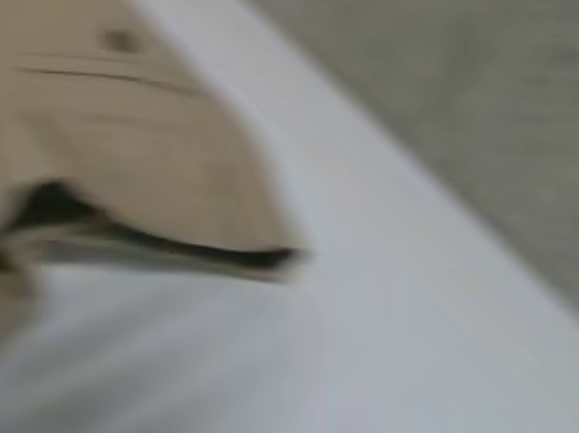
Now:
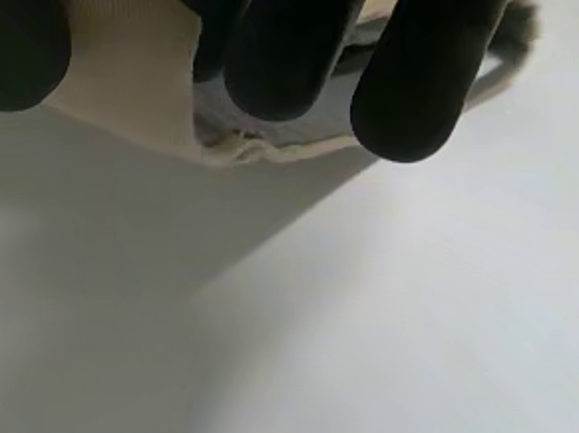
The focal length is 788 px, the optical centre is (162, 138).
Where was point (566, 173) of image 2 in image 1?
out of view
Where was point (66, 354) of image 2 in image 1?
out of view
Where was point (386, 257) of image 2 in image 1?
out of view
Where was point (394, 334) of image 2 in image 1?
out of view
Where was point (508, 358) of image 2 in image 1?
out of view
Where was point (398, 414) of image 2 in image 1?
out of view
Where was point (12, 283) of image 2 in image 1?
out of view
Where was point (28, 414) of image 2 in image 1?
out of view
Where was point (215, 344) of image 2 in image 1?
out of view
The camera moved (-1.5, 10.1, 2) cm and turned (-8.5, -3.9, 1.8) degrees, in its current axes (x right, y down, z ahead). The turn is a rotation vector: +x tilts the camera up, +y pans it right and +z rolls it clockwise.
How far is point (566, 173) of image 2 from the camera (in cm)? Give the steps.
Match in image 1: out of view, so can't triangulate
Estimated depth ~ 41.8 cm
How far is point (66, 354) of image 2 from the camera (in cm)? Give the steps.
Match in image 1: out of view, so can't triangulate
Estimated depth ~ 22.6 cm
